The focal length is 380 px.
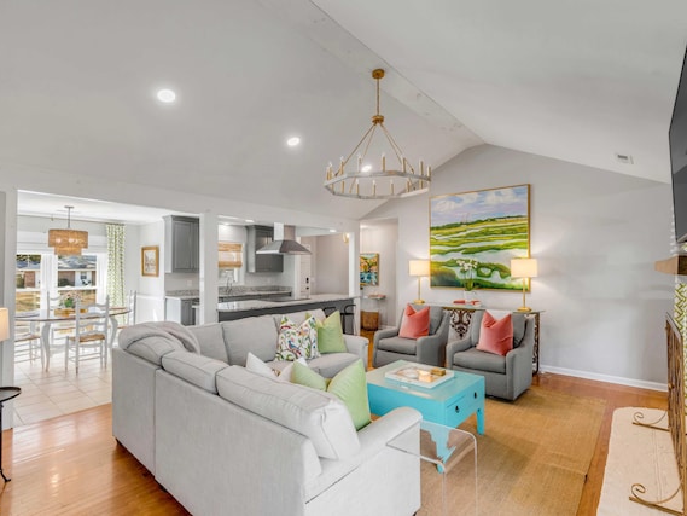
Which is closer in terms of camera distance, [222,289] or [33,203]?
[33,203]

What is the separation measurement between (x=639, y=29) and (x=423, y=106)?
2.87 m

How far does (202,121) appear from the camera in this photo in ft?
12.0

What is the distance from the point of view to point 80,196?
148 inches

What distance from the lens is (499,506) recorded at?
2237 mm

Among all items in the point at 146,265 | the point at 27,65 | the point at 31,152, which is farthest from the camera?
the point at 146,265

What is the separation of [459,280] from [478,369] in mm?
1980

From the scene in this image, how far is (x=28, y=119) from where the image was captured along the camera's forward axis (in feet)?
9.89

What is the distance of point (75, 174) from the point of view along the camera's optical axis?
12.1 feet

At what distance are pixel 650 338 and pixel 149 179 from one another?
236 inches

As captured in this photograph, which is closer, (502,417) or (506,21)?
(506,21)

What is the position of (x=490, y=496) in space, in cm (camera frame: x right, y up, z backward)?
(91, -147, -234)

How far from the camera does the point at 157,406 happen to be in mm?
2313

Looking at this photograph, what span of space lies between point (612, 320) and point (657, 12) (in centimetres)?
424

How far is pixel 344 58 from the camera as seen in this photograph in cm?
334

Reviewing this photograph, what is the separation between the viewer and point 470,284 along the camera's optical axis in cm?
564

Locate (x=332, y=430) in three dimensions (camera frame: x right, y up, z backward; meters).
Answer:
(-0.04, -0.69, -1.50)

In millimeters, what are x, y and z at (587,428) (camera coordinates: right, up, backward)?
(2111, -1476, -3294)

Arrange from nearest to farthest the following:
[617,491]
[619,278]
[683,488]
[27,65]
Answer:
1. [683,488]
2. [617,491]
3. [27,65]
4. [619,278]

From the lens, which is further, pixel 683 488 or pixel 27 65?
pixel 27 65

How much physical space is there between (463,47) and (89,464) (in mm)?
3789

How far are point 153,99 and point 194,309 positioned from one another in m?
3.81

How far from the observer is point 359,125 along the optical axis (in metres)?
4.52
